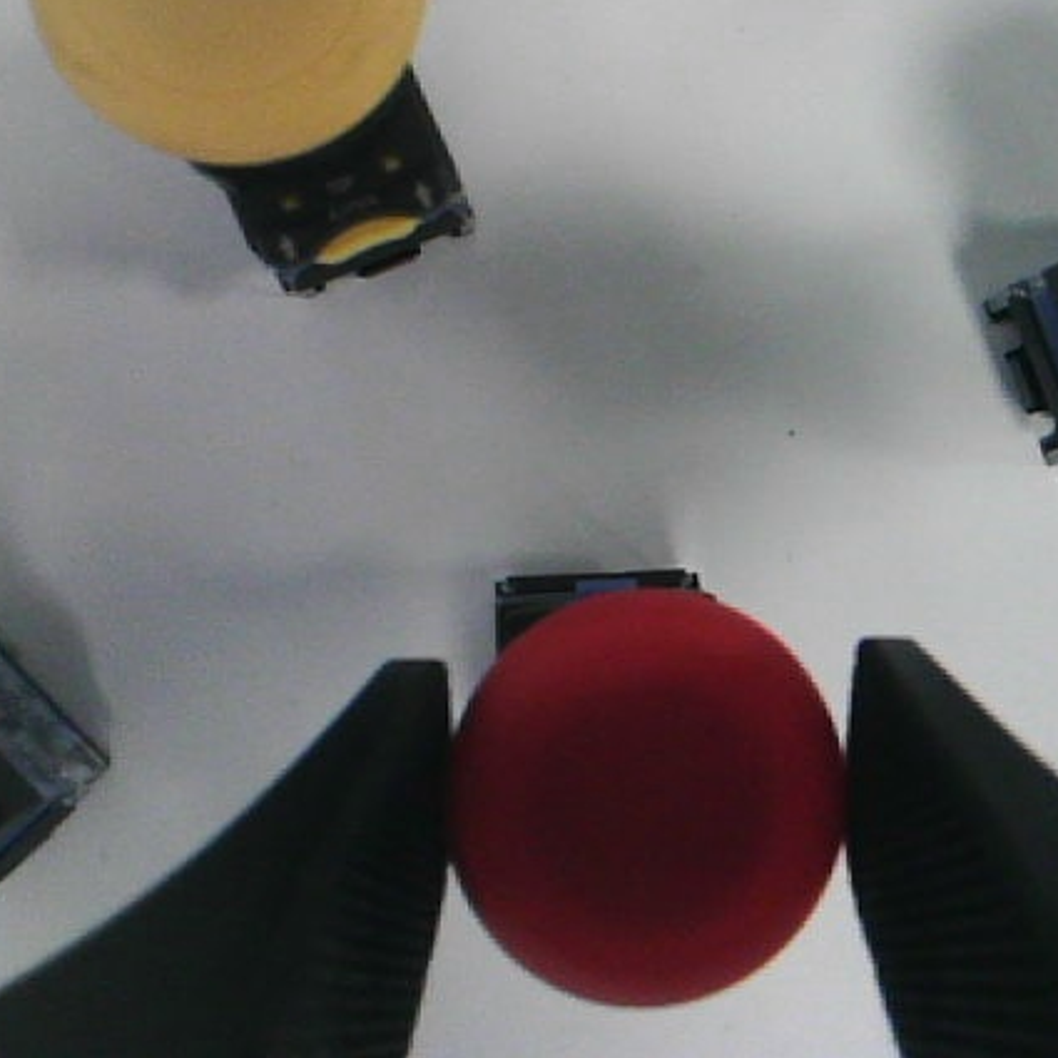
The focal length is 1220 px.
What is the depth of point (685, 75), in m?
0.208
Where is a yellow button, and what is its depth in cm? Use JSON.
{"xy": [227, 8], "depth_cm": 12.7}
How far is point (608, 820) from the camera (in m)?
0.107
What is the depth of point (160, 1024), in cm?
6.4
